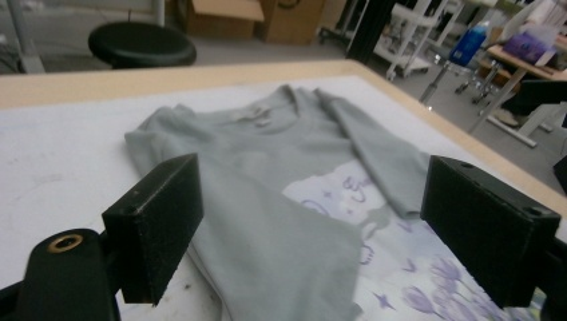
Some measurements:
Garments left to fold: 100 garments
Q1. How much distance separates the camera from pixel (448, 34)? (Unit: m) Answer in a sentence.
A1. Relative to the camera, pixel (448, 34) sits at a depth of 4.44 meters.

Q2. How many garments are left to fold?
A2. 100 garments

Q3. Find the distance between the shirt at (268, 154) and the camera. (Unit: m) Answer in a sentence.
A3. The camera is separated from the shirt at (268, 154) by 0.29 meters.

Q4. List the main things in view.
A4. Grey garment, table, black gripper jaws, round black stool, cardboard boxes, blue bottle

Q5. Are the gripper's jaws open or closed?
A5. The jaws are open.

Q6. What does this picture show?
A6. A grey long-sleeved garment lies on a white tabletop between two black gripper jaws, with a cluttered room behind.

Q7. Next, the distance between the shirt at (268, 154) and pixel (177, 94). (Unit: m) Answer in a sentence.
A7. From the shirt at (268, 154) to pixel (177, 94) it is 0.13 meters.

